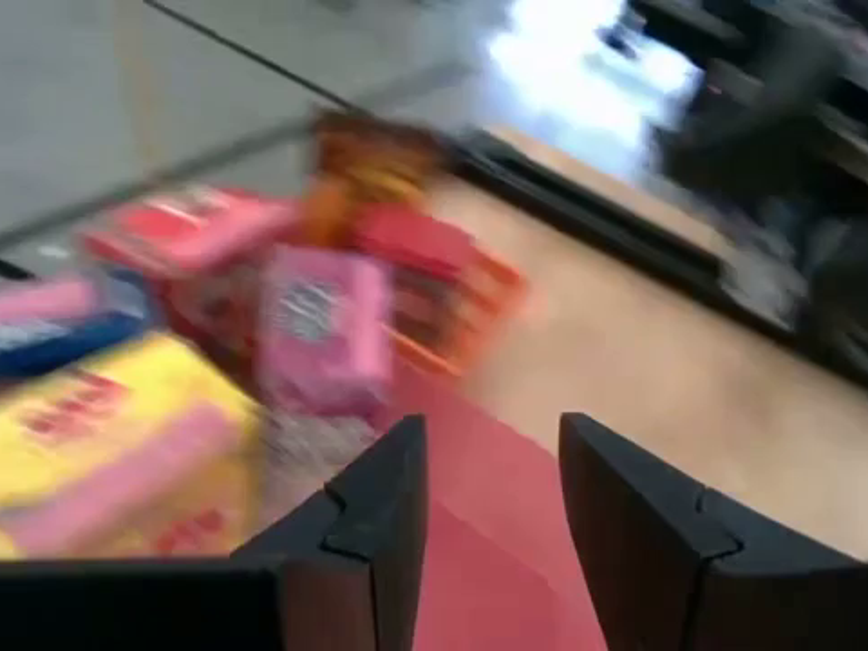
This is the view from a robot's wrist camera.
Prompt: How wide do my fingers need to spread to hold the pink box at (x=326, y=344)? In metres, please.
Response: 0.04 m

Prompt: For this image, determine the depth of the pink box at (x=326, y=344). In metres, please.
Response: 0.19 m

